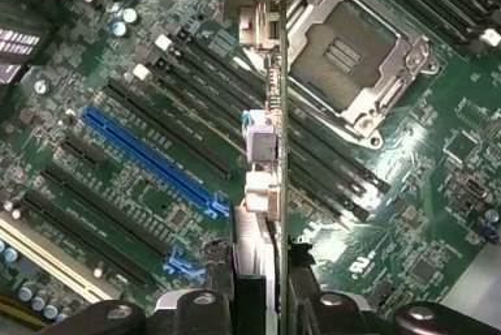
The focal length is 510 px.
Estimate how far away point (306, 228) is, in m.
0.309
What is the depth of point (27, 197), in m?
0.293
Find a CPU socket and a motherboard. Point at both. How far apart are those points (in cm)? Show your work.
CPU socket: at (357, 55), depth: about 30.0 cm
Motherboard: at (94, 188), depth: about 30.3 cm
Offset in the image plane: about 17.3 cm
Depth offset = 30.3 - 30.0 = 0.3 cm
Distance = sqrt(offset in the image plane^2 + depth offset^2) = sqrt(17.3^2 + 0.3^2) = 17.3 cm
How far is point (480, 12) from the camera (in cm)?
29.7
